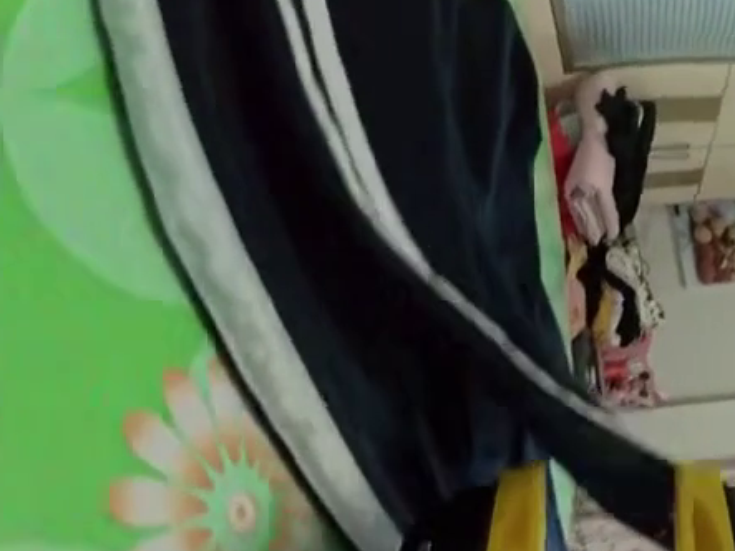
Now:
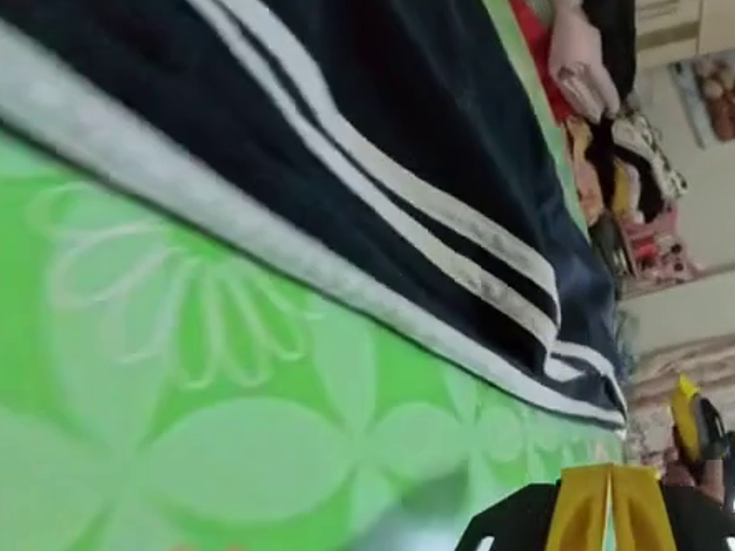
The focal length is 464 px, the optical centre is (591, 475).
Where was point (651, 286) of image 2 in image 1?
[615, 406]
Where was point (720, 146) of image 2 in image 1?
[701, 288]
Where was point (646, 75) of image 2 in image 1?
[646, 211]
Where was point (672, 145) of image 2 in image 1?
[658, 279]
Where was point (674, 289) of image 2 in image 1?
[637, 412]
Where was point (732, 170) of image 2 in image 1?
[708, 311]
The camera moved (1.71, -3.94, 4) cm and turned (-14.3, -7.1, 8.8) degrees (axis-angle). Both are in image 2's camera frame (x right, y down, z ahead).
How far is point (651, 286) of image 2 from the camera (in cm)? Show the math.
Same point in image 1: (615, 406)
Lens distortion: too large to triangulate
Estimated depth ≈ 234.4 cm
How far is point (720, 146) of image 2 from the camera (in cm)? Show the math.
Same point in image 1: (701, 288)
Lens distortion: too large to triangulate
Estimated depth ≈ 211.2 cm
